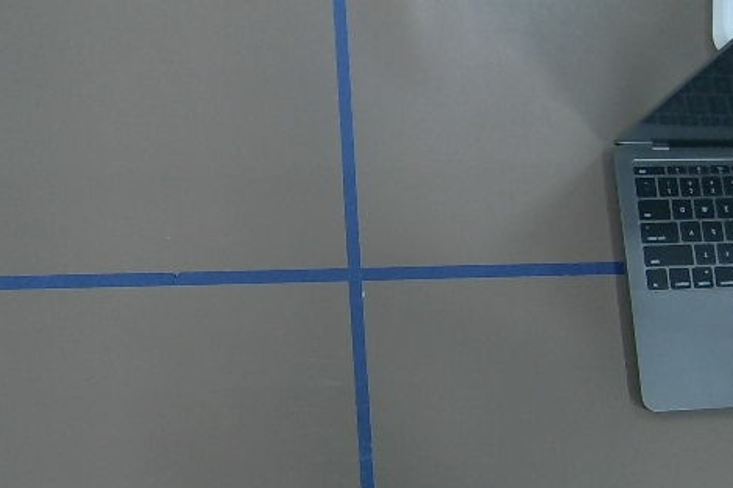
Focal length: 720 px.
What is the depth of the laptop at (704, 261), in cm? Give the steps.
True span ≈ 25.2 cm
Edge pixels: (704, 67), (704, 407)
Span in pixels = 407 − 67 = 340 px
Depth = focal length × true span ÷ span in pixels = 720 × 25.2 ÷ 340 = 53.4 cm
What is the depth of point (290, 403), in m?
0.53
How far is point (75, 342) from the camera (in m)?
0.52
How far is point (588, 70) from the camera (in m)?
0.59
